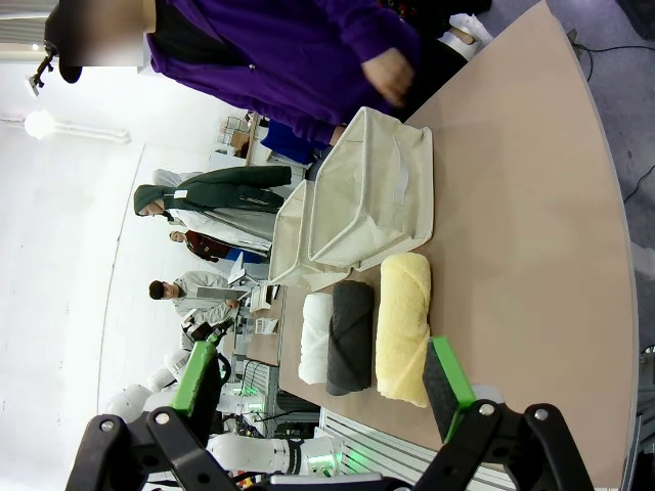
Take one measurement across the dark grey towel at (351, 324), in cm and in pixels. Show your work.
Real span ≈ 20.8 cm
Edges: (348, 391), (353, 281)
Apparent span = √((353 − 348)² + (391 − 281)²) = 110 px
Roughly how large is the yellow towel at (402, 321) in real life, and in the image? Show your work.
Real span ≈ 21.5 cm
Edges: (401, 399), (404, 252)
Apparent span = √((404 − 401)² + (399 − 252)²) = 147 px
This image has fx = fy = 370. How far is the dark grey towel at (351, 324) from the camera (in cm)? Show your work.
Depth = focal length × real span / apparent span = 370 × 20.8 / 110 = 70.0 cm
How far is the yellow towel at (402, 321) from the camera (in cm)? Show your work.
Depth = focal length × real span / apparent span = 370 × 21.5 / 147 = 54.1 cm
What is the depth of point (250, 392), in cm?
259.6
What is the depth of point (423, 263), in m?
0.547
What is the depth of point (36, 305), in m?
4.205
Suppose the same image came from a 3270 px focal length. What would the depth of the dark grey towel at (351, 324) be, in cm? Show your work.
Depth = focal length × real span / apparent span = 3270 × 20.8 / 110 = 618.3 cm
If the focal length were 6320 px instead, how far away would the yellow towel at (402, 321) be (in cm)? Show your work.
Depth = focal length × real span / apparent span = 6320 × 21.5 / 147 = 924.4 cm
